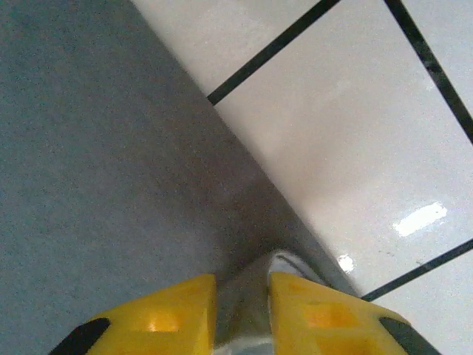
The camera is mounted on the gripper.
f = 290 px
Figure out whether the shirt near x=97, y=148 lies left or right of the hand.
left
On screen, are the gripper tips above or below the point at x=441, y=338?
above
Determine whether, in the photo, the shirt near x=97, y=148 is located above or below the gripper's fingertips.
above
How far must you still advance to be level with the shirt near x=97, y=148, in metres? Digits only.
0.038
